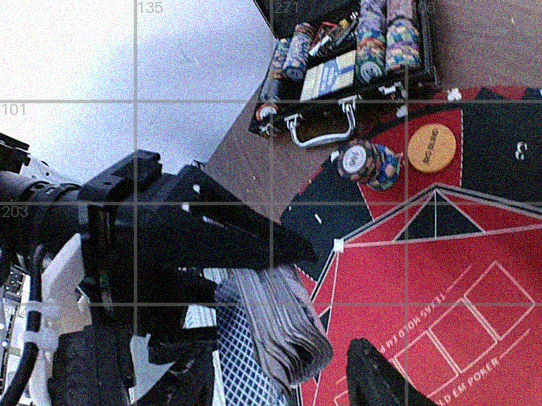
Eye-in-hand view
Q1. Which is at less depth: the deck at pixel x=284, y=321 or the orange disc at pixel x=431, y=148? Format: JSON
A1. {"answer": "deck"}

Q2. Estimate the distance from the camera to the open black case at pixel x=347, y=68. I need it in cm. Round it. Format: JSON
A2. {"answer_cm": 33}

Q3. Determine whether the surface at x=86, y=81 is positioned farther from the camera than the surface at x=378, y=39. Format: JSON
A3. {"answer": true}

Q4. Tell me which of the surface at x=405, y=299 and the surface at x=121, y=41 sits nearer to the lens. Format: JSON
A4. {"answer": "surface at x=405, y=299"}

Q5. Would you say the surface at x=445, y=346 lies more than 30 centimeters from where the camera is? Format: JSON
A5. {"answer": false}

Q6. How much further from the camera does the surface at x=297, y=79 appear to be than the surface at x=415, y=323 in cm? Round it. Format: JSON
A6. {"answer_cm": 23}

